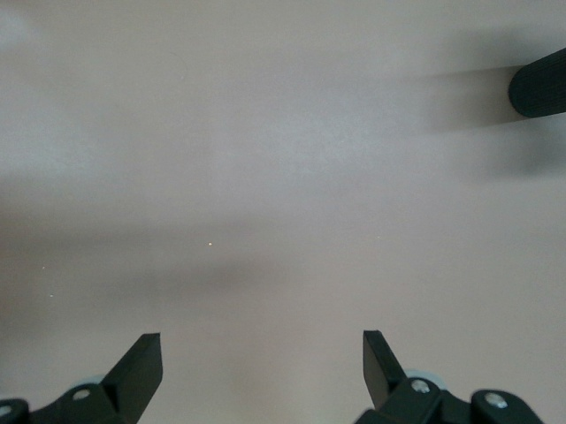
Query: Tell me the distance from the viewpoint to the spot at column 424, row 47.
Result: About 0.596 metres
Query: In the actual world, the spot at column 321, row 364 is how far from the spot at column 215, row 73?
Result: About 0.576 metres
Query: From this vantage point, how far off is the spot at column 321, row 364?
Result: About 0.663 metres
